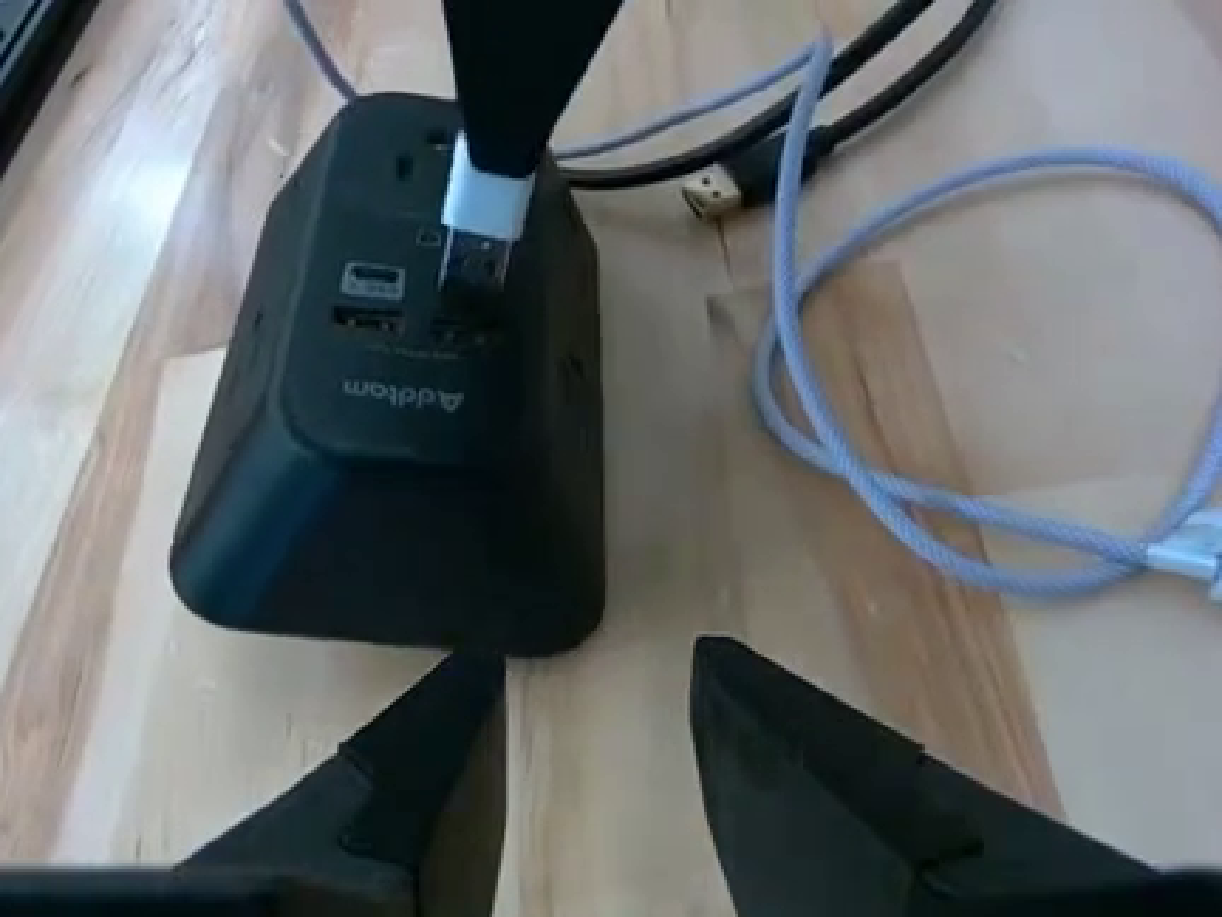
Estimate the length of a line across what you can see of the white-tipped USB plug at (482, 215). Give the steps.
Real size ≈ 1.5 cm
Opposite edges: (442, 208), (525, 224)
Size in pixels = sqrt((525 - 442)^2 + (224 - 208)^2) = 85 px
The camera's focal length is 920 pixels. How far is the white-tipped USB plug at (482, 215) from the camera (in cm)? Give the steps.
Distance = focal length * real size / size in pixels = 920 * 1.5 / 85 = 16.2 cm
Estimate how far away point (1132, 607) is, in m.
0.163
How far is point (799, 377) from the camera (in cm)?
20.1
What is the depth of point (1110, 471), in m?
0.179
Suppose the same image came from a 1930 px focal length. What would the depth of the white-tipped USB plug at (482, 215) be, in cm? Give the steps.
Distance = focal length * real size / size in pixels = 1930 * 1.5 / 85 = 34.1 cm
